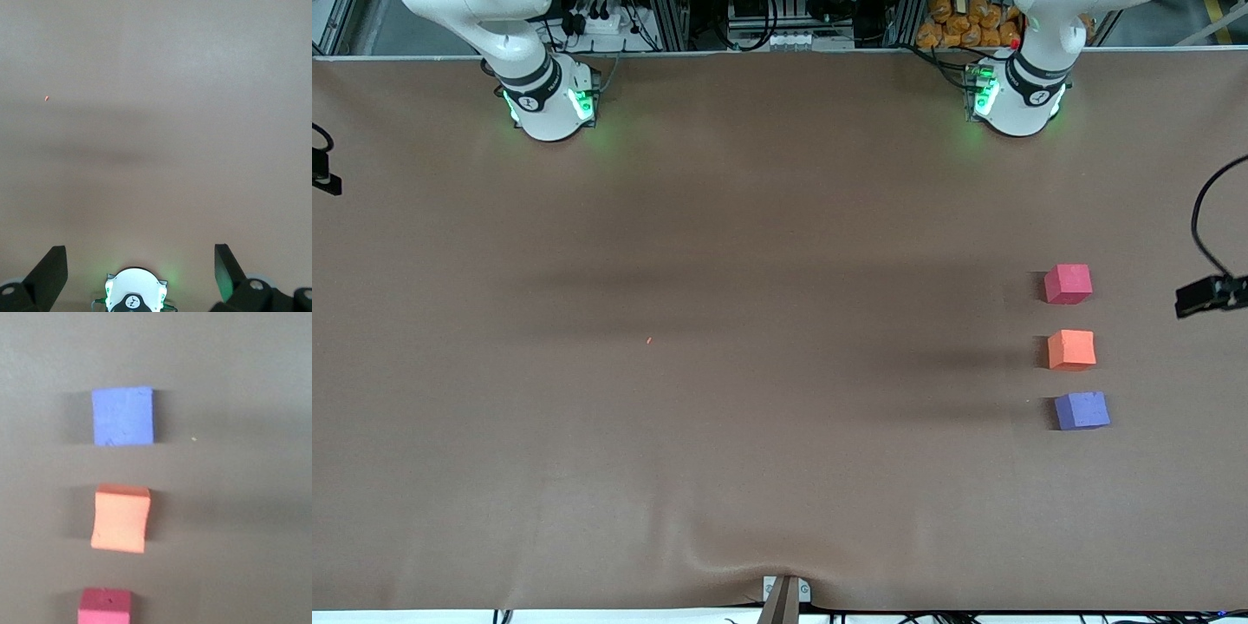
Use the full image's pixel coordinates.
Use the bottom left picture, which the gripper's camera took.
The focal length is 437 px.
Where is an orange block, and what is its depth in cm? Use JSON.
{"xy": [120, 518], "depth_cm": 47.6}
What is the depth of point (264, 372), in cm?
48.6
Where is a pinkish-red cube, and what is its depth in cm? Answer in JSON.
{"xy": [105, 622], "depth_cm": 50.8}
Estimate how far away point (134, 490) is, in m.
0.503
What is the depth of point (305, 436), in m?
0.499
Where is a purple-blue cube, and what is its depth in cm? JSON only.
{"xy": [122, 418], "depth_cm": 44.9}
